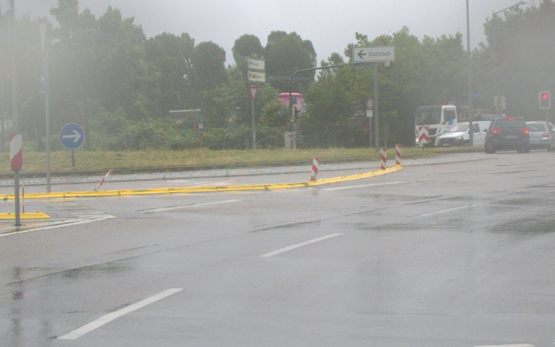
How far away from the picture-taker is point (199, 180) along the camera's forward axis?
1271 inches

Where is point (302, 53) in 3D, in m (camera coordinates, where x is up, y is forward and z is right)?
(3.52, 45.75, 0.72)

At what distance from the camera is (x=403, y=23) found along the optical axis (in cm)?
4541

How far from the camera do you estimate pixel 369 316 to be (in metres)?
45.8

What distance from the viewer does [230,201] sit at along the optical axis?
25.2 metres

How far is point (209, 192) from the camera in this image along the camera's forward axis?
2831 cm

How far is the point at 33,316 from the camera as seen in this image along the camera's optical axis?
68.9 ft

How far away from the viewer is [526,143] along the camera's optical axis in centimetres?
6906

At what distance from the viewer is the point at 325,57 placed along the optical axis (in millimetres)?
45582

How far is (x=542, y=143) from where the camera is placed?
69.2 m

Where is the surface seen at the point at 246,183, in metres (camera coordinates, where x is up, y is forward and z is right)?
(-0.20, 31.14, -0.61)

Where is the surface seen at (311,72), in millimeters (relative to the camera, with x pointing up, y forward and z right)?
(2948, 45701, 1012)
